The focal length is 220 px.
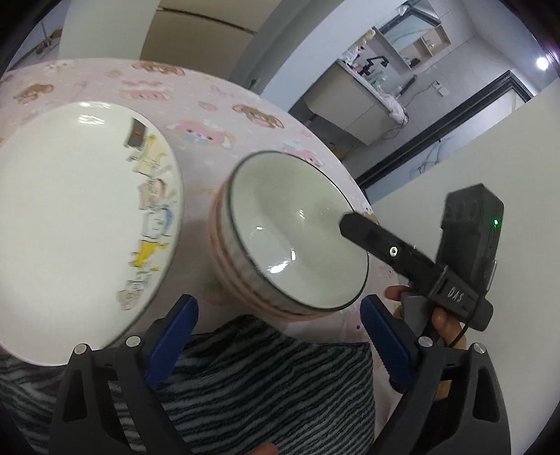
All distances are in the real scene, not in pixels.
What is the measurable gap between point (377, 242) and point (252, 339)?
0.350 ft

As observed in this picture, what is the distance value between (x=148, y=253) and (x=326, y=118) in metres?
1.60

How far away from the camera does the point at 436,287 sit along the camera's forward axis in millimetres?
109

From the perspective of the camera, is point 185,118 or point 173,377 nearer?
point 173,377

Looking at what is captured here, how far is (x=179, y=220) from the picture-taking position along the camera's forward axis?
12.6cm

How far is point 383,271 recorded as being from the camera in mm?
346

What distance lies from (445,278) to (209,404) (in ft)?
0.54

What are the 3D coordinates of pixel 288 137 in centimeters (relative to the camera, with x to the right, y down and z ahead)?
(1.5, -17.0, 34.3)

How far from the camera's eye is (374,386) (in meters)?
0.22

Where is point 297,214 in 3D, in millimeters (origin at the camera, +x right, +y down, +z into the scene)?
(15, -19, 181)

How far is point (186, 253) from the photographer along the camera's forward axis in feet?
0.56

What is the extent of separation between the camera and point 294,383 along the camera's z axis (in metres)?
0.14

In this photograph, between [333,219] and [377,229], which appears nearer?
[377,229]

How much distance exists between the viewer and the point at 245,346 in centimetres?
13.3

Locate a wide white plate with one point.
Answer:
(77,217)

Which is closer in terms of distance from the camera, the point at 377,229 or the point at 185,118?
the point at 377,229

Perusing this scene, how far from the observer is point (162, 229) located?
12.4 centimetres

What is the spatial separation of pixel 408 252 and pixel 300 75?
1331 millimetres
